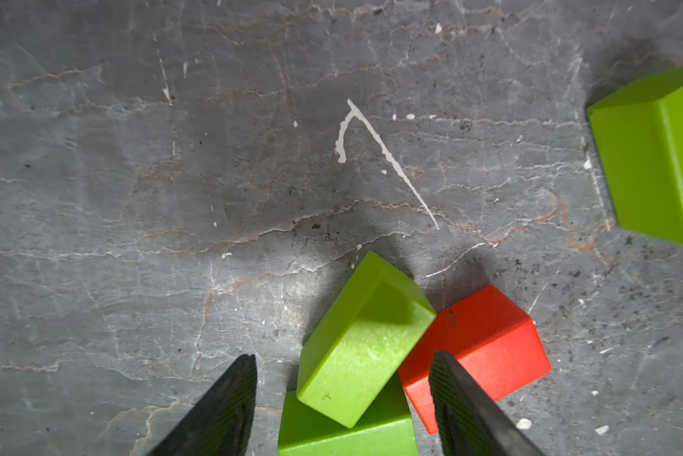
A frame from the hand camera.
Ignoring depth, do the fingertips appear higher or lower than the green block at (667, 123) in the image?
The fingertips are lower in the image.
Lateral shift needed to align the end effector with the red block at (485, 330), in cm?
Approximately 6.1 cm to the right.
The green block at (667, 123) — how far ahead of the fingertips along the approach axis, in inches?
Roughly 1.6 in.
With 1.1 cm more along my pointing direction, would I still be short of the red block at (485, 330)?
yep
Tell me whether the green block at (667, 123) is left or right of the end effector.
Should be right.
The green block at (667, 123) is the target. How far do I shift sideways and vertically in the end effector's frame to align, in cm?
You'd move 11.7 cm to the right and 7.1 cm up.
